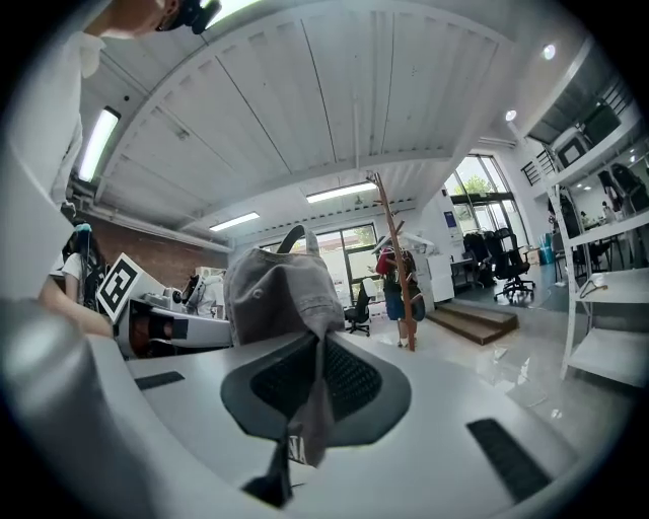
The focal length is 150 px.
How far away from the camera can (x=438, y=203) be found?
3.57 metres

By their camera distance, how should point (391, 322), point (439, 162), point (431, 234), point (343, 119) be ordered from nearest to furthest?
point (343, 119), point (439, 162), point (391, 322), point (431, 234)

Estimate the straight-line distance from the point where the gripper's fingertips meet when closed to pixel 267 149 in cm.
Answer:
228.1

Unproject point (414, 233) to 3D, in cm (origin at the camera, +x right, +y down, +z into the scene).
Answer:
(229.3, -56.3, 359.2)

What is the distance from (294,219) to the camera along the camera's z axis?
4.00 m

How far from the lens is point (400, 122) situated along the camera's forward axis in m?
1.47

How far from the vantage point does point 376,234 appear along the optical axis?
150.32 inches

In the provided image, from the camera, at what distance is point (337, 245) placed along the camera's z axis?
425.4 cm

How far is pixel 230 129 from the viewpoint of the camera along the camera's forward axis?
1.26 m

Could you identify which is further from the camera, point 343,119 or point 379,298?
point 379,298

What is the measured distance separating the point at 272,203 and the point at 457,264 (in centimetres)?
448.2

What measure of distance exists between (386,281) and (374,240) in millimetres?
2296

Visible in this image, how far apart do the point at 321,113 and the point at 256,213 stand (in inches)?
77.41

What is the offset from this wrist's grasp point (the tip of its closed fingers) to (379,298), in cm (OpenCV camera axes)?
(143.5, 107.3, 368.2)

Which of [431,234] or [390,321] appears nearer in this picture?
[390,321]

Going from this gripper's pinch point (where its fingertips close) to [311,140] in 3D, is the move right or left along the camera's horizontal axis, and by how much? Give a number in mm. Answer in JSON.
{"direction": "left", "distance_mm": 165}

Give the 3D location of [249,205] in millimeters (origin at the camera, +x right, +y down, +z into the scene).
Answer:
(-1564, -1048, 2916)

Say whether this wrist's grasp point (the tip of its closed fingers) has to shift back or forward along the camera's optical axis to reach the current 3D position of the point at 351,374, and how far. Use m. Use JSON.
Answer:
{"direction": "back", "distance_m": 0.030}

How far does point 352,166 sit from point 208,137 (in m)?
1.96

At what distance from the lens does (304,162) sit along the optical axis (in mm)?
2082

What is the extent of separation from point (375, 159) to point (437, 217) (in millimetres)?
2736

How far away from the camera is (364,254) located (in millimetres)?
4069

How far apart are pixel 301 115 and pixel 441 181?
9.101ft

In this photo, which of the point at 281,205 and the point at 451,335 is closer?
the point at 451,335

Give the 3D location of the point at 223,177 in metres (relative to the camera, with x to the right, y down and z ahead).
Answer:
(-1.584, -1.213, 1.980)

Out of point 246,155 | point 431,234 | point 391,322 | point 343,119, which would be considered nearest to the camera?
point 343,119

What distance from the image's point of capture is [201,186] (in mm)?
1974
